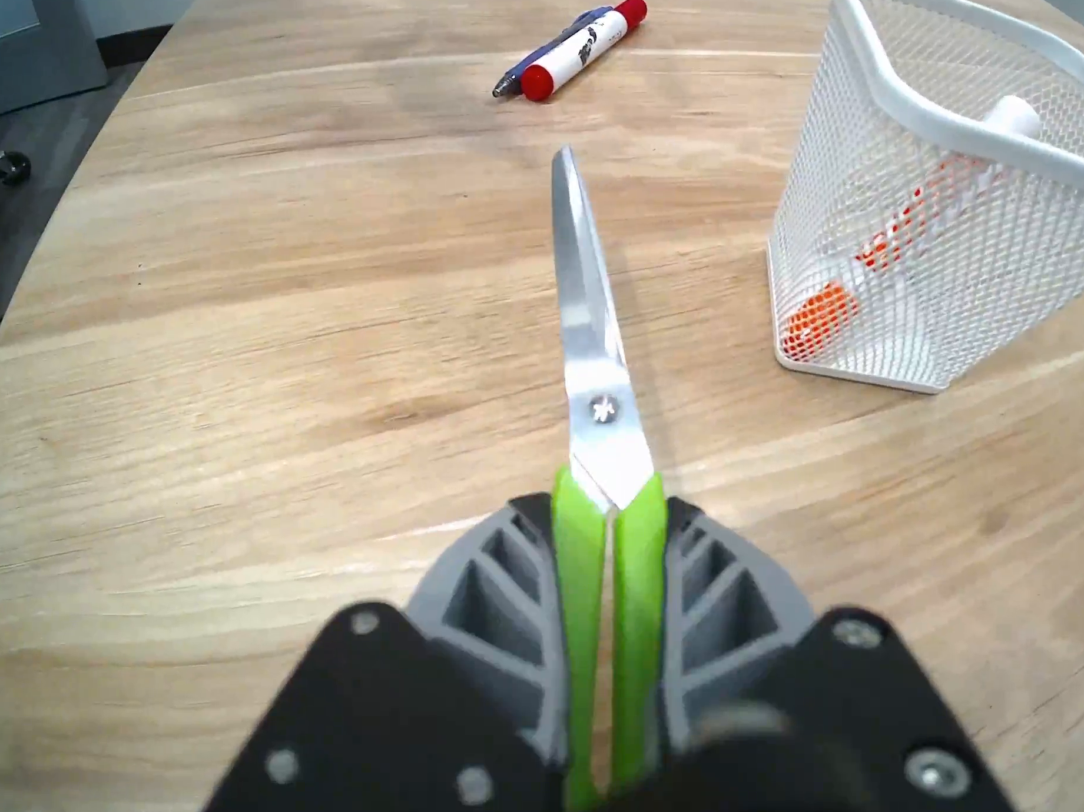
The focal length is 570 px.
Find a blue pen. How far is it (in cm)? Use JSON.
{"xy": [508, 86], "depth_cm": 28.9}
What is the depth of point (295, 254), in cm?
20.9
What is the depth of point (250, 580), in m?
0.140
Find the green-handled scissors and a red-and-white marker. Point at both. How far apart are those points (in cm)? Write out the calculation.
Green-handled scissors: at (607, 475), depth ≈ 12.0 cm
Red-and-white marker: at (571, 57), depth ≈ 29.9 cm
Offset across the image ≈ 18.5 cm
Depth offset = 29.9 − 12.0 = 17.9 cm
Total distance = √(offset across the image² + depth offset²) = √(18.5² + 17.9²) = 25.7 cm
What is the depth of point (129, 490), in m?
0.148
